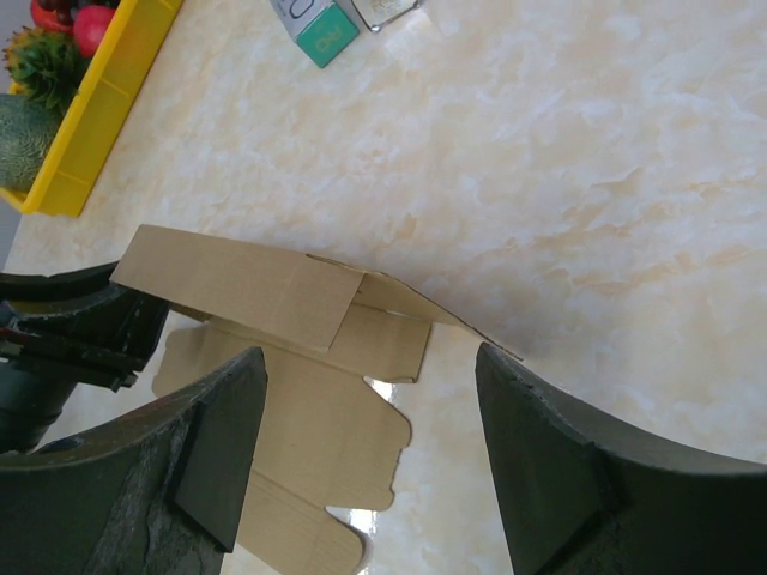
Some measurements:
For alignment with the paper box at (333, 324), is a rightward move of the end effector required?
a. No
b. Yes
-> a
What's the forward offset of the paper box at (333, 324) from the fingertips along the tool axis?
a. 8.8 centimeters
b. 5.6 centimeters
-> b
